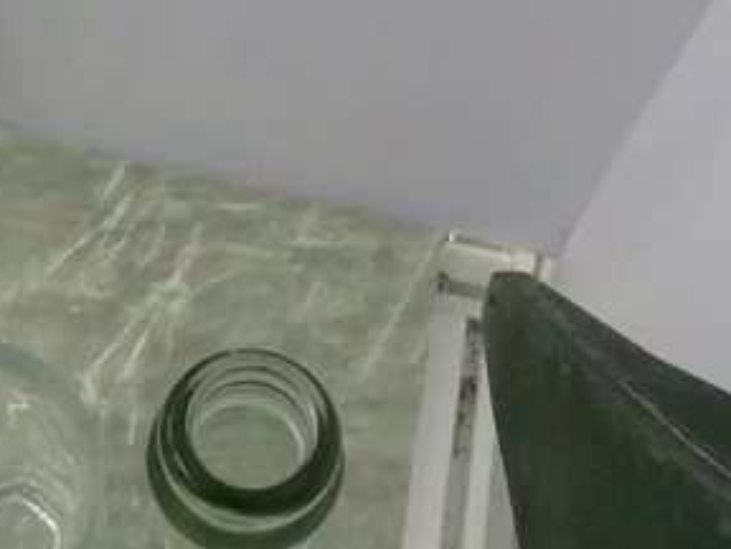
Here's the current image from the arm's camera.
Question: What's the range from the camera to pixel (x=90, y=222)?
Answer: About 527 millimetres.

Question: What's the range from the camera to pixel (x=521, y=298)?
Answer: About 131 millimetres.

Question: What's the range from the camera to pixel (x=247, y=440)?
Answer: About 175 millimetres.

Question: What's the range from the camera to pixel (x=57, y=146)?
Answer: About 545 millimetres.

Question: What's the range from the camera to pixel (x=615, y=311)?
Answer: About 463 millimetres.

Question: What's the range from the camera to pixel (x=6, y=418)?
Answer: About 302 millimetres.

